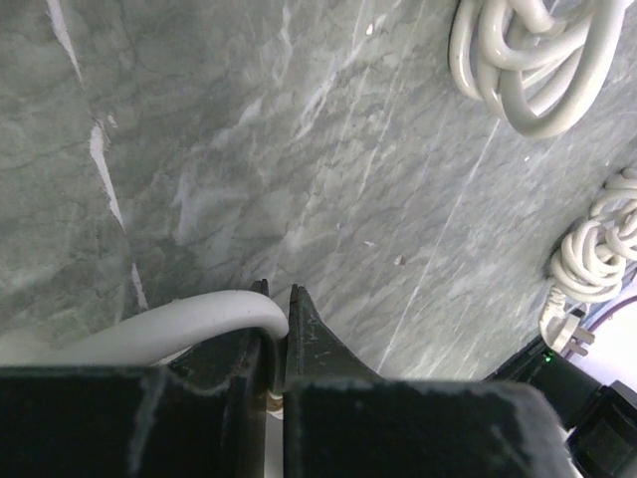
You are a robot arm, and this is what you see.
Q1. depth of the point at (42, 193)
Use cm. Digits only.
A1. 9.5

Q2. The point at (341, 222) is how far from the camera, in cm? Digits only.
A2. 16.8

Q3. I'd like the distance from the camera to the point at (562, 58). Use cm. Digits only.
A3. 15.6

Q4. between the point at (462, 167) and the point at (234, 350) which is further from camera
A4. point at (462, 167)

Q5. Report the depth value at the point at (481, 199). Use cm. Digits only.
A5. 23.1

Q6. In this picture, how far from the camera is the point at (199, 286), in cm? Digits only.
A6. 13.9

Q7. What's the as-the-crow-flies distance from the point at (42, 193) to the point at (234, 350), in cm? Digits only.
A7. 5.7

Q8. How far is the point at (481, 199) from the point at (462, 167), in cm? Digits only.
A8. 3.6

